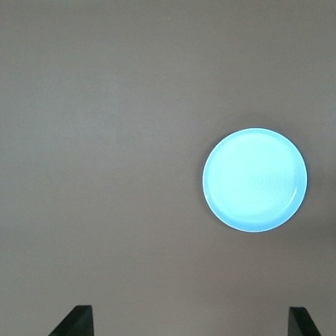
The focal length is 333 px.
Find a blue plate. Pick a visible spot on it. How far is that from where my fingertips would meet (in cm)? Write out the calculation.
Where the fingertips would meet: at (190, 325), depth ≈ 16.4 cm
Blue plate: at (256, 180), depth ≈ 60.7 cm
Forward = object depth − fingertip depth = 60.7 − 16.4 = 44.3 cm
Right of the fingertips ≈ 9.2 cm
Down from the fingertips ≈ -9.8 cm
Total distance = √(forward² + right² + down²) = √(44.3² + 9.2² + (-9.8)²) = 46.3 cm
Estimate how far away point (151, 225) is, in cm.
62.7
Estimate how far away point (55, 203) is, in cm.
62.3
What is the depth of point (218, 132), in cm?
59.8
